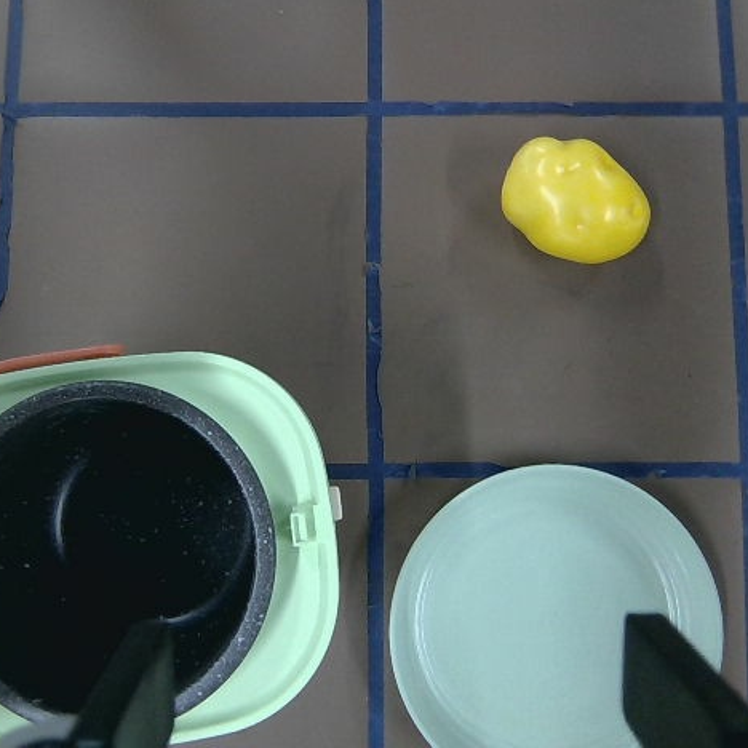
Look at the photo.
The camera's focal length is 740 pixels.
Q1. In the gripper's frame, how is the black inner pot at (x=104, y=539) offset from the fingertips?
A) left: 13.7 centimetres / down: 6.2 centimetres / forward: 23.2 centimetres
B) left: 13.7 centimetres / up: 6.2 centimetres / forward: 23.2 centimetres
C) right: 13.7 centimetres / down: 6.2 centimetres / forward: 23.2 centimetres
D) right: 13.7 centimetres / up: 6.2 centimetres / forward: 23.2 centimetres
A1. A

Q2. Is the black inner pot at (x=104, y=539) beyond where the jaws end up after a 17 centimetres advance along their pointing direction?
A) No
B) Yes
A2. B

